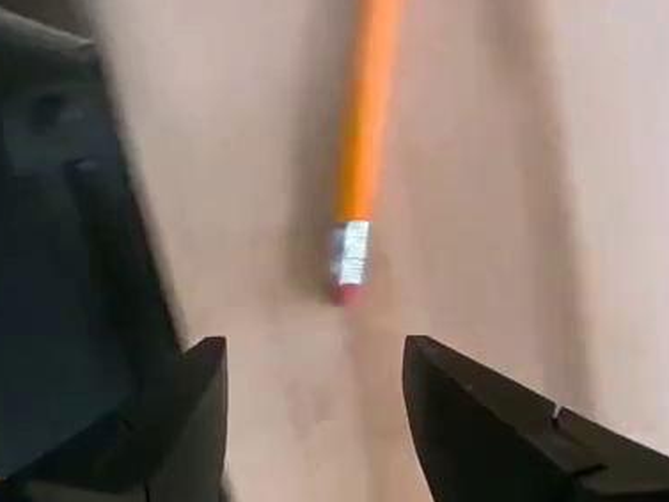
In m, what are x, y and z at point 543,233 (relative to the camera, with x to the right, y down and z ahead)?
(0.046, -0.004, 0.134)

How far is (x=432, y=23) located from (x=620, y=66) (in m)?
0.04

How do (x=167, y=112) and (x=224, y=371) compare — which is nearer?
(x=224, y=371)

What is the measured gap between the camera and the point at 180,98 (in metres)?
0.12

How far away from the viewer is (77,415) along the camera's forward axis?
0.419 feet

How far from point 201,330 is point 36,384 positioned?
4.0 centimetres

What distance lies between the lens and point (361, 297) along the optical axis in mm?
132

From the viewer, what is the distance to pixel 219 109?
12.0cm

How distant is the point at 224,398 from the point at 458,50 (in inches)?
3.34

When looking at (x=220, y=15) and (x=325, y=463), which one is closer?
(x=220, y=15)

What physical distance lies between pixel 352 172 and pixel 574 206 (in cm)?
5.0

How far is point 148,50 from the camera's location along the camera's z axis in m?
0.12

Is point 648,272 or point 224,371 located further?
point 648,272

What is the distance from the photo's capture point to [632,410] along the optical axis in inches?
5.74

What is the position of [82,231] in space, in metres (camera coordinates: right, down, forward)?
(-0.054, -0.004, 0.119)

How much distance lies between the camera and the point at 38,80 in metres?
0.11

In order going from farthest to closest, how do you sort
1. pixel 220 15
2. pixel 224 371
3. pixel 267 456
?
pixel 267 456
pixel 220 15
pixel 224 371

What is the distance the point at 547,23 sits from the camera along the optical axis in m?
0.12

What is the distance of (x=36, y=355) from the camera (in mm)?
124

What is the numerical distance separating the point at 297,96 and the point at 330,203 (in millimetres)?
24

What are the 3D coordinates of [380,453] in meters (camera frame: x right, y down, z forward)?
(0.011, 0.049, 0.141)

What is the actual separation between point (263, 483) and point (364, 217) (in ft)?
0.23

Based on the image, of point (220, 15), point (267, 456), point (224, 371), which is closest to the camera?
point (224, 371)
